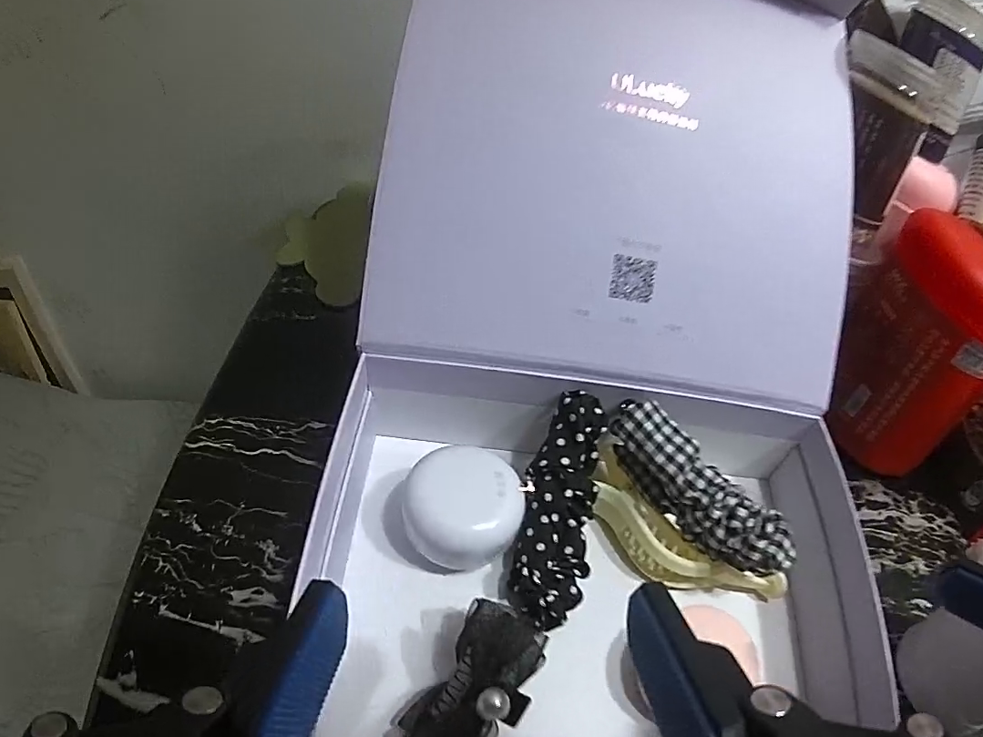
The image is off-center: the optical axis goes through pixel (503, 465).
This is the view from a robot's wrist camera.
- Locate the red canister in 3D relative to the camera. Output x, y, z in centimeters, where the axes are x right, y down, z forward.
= 23.3, -4.8, 22.7
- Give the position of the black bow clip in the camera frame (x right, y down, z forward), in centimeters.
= -0.4, 8.2, 17.4
